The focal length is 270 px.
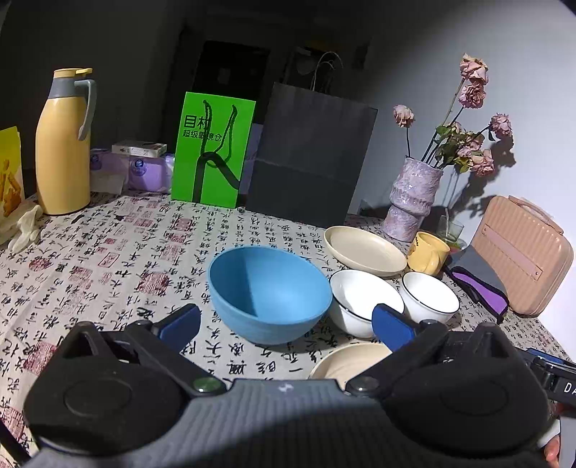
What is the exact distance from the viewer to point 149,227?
51.0cm

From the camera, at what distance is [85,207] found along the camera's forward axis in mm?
509

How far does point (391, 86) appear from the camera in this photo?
5.214 feet

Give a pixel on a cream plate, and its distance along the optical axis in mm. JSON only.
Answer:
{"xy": [364, 250], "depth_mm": 647}

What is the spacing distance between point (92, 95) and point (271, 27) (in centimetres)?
403.7

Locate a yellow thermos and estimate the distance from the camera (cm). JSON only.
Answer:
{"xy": [65, 144], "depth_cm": 39.3}

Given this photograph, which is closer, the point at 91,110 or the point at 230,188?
the point at 91,110

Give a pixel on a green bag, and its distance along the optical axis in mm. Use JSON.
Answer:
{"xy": [212, 151], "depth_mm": 629}

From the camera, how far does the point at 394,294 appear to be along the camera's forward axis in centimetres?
38.9

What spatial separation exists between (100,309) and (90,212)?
0.33m

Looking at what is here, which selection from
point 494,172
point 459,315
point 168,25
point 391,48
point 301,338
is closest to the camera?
point 301,338

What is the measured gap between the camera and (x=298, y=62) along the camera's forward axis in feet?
9.13

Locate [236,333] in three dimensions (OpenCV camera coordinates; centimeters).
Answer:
(-5.9, 11.1, 30.2)

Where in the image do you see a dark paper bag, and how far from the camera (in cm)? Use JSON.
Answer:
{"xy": [310, 155], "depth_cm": 64.7}

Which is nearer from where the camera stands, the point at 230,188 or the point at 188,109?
the point at 188,109

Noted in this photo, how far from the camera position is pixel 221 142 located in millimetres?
605

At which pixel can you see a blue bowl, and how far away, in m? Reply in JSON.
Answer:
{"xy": [268, 293], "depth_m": 0.397}

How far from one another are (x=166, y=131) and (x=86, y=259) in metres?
3.69

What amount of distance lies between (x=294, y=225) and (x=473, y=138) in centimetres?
60.2

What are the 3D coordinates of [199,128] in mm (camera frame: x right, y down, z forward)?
(-216, -275, 599)

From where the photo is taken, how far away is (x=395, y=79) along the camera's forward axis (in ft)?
5.05

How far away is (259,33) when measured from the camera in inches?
125.52
